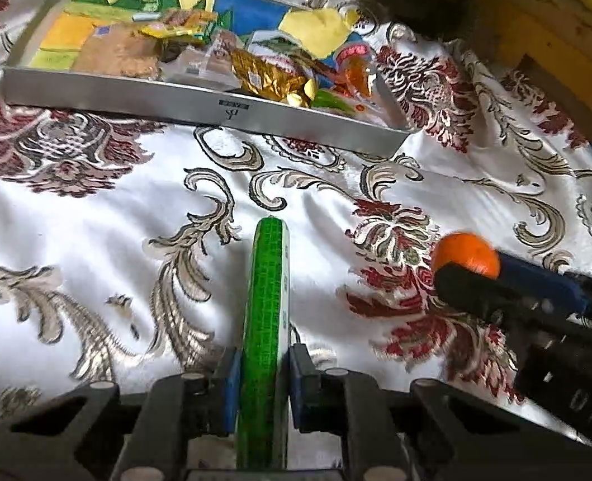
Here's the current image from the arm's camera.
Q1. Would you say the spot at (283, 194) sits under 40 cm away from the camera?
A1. yes

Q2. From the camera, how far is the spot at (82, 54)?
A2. ~29.0 cm

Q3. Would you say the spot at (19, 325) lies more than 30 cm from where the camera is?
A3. no

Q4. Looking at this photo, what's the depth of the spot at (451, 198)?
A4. ~33.5 cm

